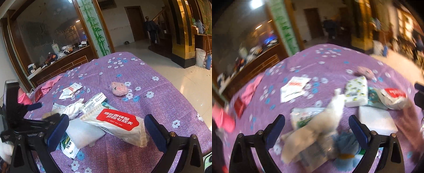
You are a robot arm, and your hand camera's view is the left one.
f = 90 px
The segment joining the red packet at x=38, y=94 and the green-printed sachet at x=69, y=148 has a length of 0.480 metres.
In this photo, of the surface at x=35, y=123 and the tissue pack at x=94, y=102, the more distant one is the tissue pack at x=94, y=102.
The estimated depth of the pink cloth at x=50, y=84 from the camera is 0.518 metres.
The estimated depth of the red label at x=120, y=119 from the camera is 0.150 metres.
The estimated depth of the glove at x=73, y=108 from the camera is 0.241 metres.
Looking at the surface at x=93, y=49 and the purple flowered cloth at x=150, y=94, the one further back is the surface at x=93, y=49.
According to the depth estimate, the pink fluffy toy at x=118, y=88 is 0.245 metres from the camera.
